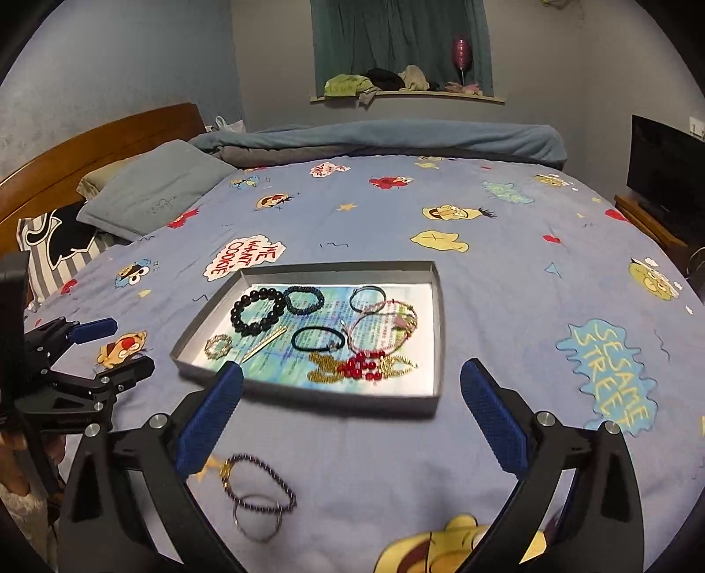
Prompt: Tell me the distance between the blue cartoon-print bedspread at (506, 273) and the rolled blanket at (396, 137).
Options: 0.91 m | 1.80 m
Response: 0.91 m

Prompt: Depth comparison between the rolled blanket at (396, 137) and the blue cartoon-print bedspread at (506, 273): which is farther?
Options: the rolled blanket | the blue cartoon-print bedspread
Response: the rolled blanket

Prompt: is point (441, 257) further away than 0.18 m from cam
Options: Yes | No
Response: Yes

